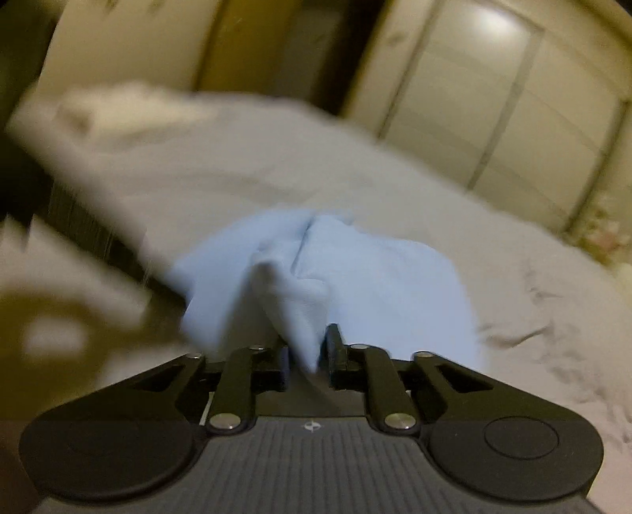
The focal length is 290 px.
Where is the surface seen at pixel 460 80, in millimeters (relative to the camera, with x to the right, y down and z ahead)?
(907, -1211, 1406)

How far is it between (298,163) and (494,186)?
1613 millimetres

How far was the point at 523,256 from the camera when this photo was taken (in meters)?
0.622

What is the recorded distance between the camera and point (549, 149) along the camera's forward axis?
130.5 centimetres

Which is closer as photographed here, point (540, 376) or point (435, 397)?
point (435, 397)

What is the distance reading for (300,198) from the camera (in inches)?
16.22

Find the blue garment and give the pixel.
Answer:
(374, 277)

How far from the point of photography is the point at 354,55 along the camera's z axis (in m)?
2.060

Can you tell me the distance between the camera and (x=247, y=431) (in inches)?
2.20

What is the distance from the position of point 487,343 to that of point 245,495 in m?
0.355

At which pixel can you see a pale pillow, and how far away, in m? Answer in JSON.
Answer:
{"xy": [99, 114], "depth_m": 0.346}

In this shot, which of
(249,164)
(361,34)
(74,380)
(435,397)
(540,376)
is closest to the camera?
(435,397)

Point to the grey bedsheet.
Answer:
(395,177)

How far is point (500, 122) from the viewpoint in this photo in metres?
1.406

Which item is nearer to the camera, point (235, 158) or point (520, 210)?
point (235, 158)

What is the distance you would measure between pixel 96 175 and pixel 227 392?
33.3 cm

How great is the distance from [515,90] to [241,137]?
5.921 ft

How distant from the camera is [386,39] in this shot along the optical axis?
56.96 inches

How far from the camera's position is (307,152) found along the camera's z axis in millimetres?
598

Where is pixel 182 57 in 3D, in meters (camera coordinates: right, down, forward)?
(-0.791, -1.262, 1.259)
